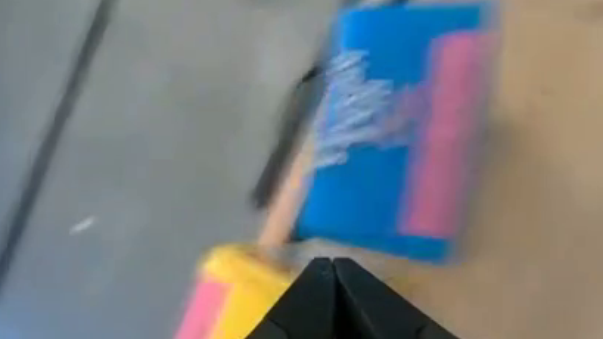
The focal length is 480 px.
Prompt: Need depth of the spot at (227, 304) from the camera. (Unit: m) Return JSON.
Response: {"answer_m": 0.136}

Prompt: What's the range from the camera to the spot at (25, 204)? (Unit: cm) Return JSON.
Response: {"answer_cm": 162.2}

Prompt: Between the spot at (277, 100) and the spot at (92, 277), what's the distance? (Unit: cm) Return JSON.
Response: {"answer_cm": 80.3}

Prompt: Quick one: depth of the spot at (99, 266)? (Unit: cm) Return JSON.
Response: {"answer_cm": 145.6}

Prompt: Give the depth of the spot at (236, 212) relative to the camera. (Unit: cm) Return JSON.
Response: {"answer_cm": 130.6}

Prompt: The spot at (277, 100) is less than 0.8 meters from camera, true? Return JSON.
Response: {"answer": false}

